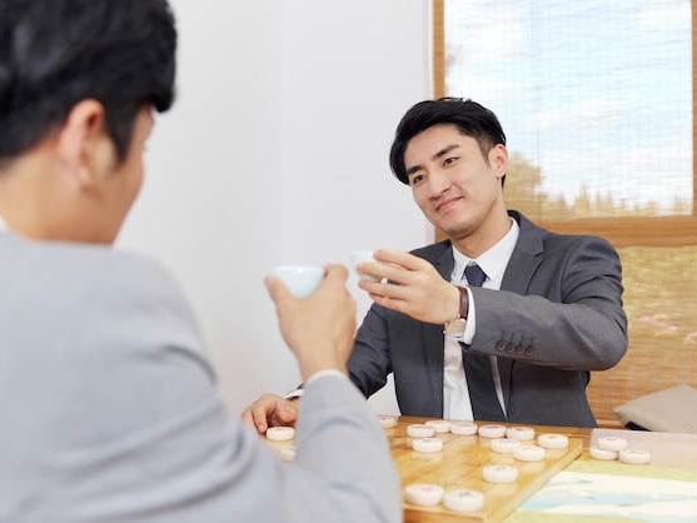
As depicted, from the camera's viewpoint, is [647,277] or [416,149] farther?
[647,277]

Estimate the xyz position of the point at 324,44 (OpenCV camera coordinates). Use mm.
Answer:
(-103, -936, 3304)

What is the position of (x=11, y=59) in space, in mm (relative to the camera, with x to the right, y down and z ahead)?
(-290, -174, 659)

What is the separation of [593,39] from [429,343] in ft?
5.64

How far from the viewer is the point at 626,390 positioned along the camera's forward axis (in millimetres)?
3063

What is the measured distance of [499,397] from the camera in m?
1.96

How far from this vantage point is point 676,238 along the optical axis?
9.87 ft

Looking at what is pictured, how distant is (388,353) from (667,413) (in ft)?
3.90

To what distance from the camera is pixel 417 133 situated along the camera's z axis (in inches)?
88.5

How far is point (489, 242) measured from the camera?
223cm

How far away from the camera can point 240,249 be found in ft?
9.34

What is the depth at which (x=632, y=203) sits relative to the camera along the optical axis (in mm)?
3061

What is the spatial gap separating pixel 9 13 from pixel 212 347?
199 centimetres

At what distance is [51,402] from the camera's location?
54cm

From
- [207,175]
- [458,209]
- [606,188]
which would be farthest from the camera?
[606,188]

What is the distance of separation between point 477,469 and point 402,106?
226 centimetres

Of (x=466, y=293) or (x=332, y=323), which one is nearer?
(x=332, y=323)

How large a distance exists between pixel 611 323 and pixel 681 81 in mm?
1630

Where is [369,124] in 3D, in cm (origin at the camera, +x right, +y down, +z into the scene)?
(9, -58, 324)

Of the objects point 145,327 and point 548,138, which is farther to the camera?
point 548,138

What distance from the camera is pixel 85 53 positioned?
2.21ft

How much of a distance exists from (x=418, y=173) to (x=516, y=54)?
1266 millimetres

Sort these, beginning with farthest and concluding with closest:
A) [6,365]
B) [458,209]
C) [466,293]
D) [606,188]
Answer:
1. [606,188]
2. [458,209]
3. [466,293]
4. [6,365]
